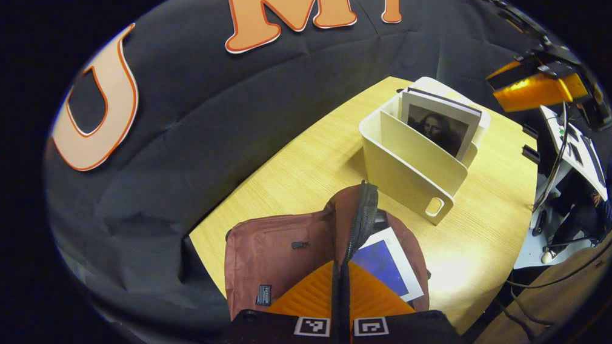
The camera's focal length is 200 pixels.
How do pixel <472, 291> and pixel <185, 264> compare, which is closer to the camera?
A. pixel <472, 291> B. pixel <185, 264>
A
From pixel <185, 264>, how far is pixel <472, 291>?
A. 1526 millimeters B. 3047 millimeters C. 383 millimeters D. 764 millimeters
D
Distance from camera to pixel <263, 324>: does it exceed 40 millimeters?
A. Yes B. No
A
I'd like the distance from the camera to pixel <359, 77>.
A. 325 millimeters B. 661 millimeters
B
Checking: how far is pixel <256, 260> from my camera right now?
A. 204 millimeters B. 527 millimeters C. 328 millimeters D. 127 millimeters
C
